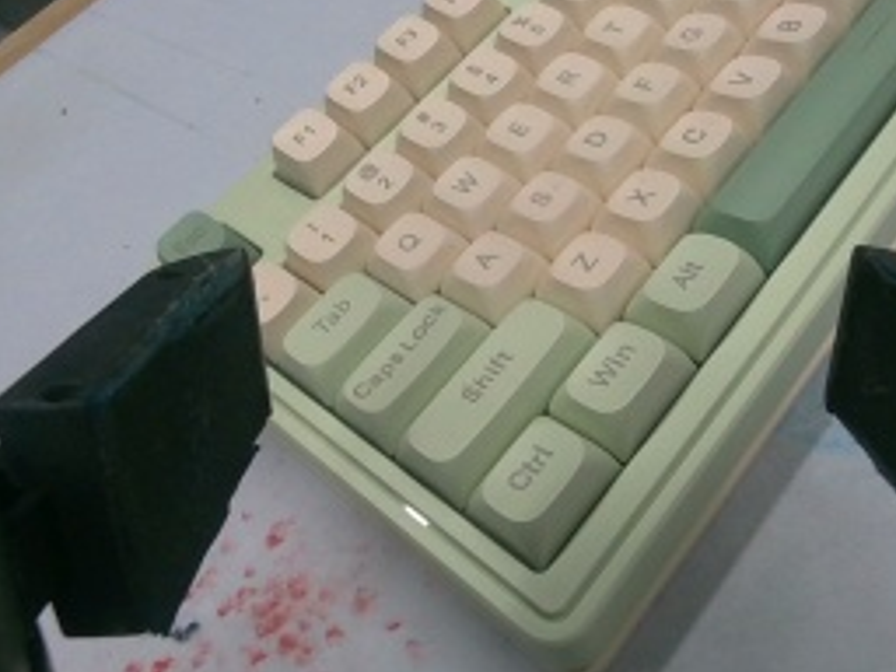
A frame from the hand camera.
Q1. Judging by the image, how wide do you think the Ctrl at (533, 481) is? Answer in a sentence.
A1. Measured across, the Ctrl at (533, 481) comes to 2.2 centimeters.

